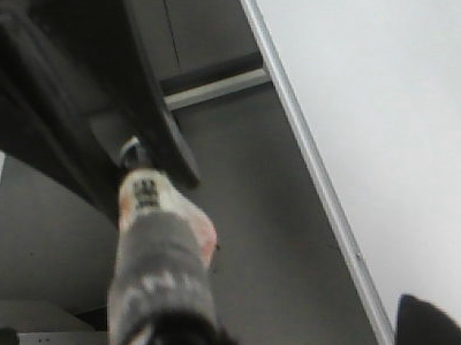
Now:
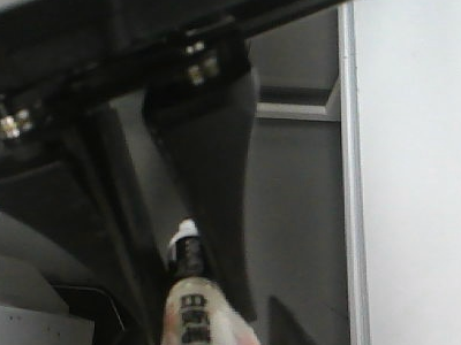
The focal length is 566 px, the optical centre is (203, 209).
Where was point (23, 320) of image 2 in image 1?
[52, 341]
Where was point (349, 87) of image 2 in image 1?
[256, 19]
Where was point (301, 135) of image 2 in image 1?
[251, 101]
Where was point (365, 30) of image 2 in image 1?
out of view
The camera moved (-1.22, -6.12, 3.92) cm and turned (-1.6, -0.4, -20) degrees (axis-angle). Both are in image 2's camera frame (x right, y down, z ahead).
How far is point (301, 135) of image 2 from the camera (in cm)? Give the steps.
Same point in image 1: (251, 101)
Lens distortion: small
Without the rotation = (251, 101) rotated by (1.6, 0.4, 20) degrees = (292, 109)
Disparity in y = 109 − 135 = -26 px
Pixels from centre = 109 − 209 = -100 px
Depth = (focal length × move down − pixels from centre × move ahead) / disparity = (566 × (-6.12) − (-100) × 3.92) / (-26) = (-3463.92 − (-392)) / (-26) = -3071.92 / (-26) = 118.2 cm
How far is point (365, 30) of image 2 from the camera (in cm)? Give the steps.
Same point in image 1: out of view, so can't triangulate
Depth ≈ 49.3 cm
